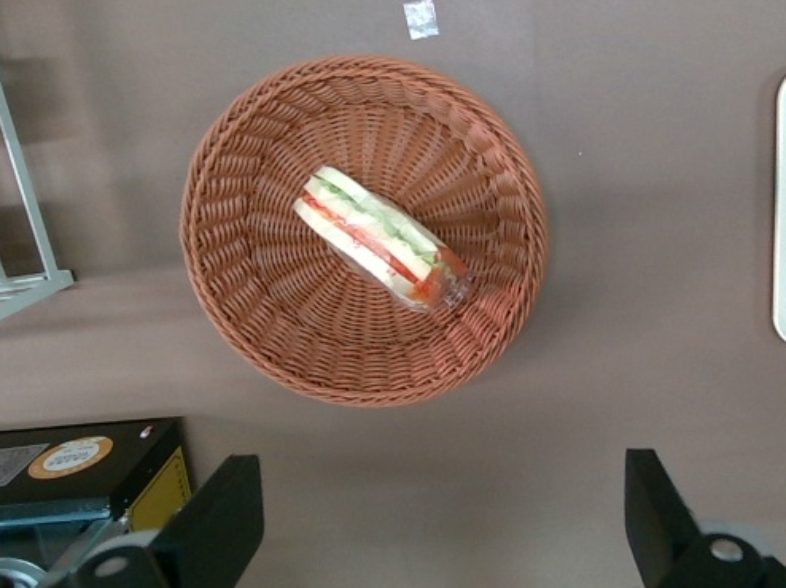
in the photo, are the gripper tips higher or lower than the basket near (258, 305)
In the photo, the gripper tips appear lower than the basket near (258, 305).

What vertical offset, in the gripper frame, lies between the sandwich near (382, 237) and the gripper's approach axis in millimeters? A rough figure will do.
Target offset 2mm up.

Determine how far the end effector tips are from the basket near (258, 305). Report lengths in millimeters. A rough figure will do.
Looks like 422mm.

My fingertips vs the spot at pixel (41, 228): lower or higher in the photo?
The fingertips are lower in the photo.

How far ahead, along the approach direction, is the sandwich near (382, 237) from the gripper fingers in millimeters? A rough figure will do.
295mm forward.

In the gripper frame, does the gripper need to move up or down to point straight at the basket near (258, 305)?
Go down.

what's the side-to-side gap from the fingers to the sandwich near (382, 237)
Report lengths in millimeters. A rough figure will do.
That's 62mm left.

